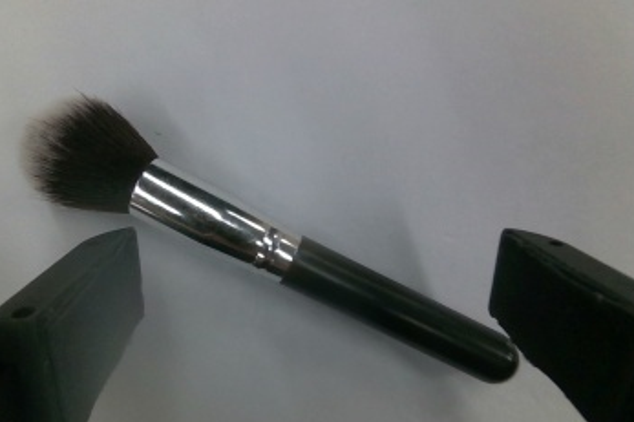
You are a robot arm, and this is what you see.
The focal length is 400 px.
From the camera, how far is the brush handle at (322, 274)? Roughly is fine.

The z-distance from the camera to the brush handle at (322, 274) is 5 inches.

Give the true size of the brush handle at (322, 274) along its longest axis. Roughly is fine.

Based on the photo, the length of the brush handle at (322, 274) is estimated at 3 inches.

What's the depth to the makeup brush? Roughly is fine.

The camera is separated from the makeup brush by 5 inches.

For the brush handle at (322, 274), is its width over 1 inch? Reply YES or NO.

NO.

